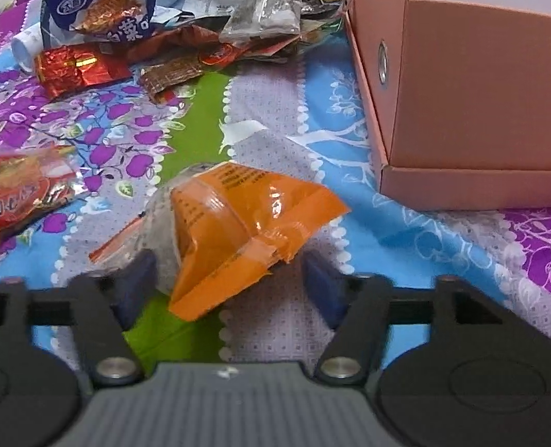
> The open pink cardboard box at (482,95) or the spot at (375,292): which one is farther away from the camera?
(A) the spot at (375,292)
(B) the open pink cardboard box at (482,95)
B
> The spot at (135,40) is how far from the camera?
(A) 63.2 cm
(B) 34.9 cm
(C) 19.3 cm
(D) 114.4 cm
B
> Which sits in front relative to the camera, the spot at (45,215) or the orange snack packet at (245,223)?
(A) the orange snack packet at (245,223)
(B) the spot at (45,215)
A
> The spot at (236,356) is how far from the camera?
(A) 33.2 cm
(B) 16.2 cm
B
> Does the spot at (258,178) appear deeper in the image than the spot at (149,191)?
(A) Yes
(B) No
B
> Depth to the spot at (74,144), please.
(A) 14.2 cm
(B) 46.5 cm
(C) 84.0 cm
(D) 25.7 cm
D
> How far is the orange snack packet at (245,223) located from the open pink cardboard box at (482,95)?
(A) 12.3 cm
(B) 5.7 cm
A
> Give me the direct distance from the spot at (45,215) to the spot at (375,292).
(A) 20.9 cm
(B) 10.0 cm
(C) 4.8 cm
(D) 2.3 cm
A
